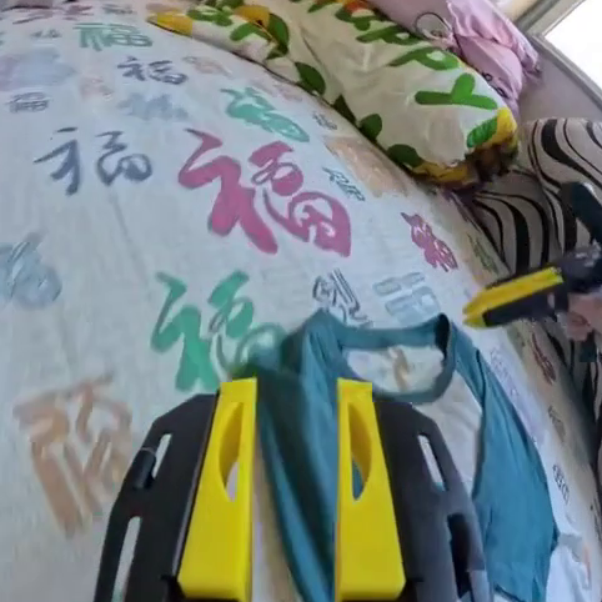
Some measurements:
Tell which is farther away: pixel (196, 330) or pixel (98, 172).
pixel (98, 172)
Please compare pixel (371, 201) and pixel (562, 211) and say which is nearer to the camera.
pixel (371, 201)
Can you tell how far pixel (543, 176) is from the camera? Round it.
67 centimetres
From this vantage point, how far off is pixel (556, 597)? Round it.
28 centimetres
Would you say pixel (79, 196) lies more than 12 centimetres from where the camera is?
yep
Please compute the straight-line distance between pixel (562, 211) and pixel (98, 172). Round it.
81 centimetres
